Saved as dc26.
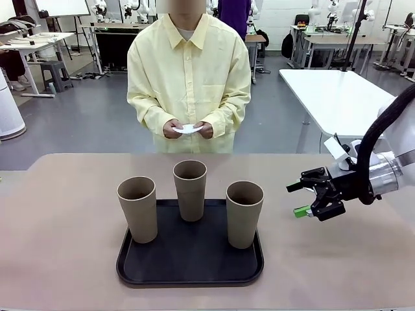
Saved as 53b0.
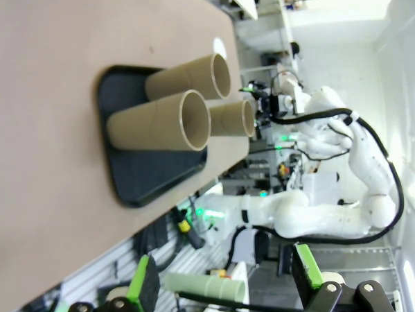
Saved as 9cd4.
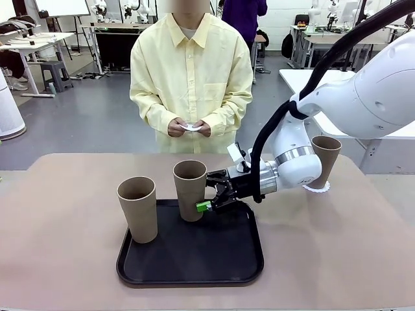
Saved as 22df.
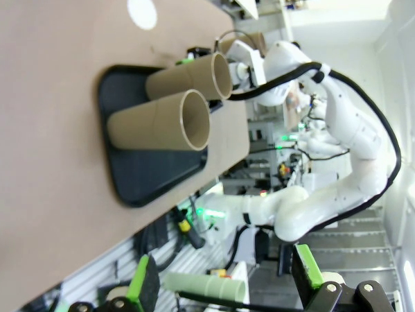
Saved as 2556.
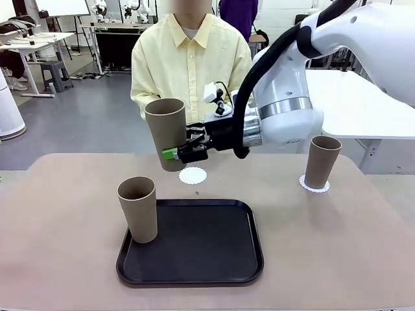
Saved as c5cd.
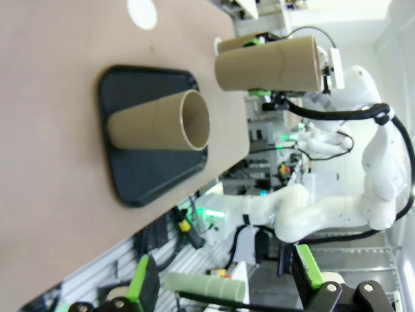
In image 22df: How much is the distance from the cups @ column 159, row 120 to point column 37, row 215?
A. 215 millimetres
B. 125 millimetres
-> A.
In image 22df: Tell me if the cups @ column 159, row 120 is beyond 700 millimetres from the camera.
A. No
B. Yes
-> A.
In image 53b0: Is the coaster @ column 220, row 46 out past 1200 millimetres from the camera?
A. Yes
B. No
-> B.
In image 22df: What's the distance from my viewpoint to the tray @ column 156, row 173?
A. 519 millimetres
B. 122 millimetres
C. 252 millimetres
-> A.
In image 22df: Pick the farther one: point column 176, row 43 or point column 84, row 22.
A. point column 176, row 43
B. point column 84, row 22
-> A.
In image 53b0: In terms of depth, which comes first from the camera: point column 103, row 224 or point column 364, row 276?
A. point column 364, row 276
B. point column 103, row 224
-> B.
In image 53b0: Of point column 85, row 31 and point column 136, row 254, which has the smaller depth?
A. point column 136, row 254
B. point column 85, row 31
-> B.
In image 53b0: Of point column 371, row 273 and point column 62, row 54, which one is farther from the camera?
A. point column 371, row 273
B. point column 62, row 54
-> A.
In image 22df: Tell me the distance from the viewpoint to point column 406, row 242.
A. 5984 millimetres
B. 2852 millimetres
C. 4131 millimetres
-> B.
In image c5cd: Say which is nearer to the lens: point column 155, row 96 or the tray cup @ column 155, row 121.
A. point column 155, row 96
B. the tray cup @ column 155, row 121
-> B.
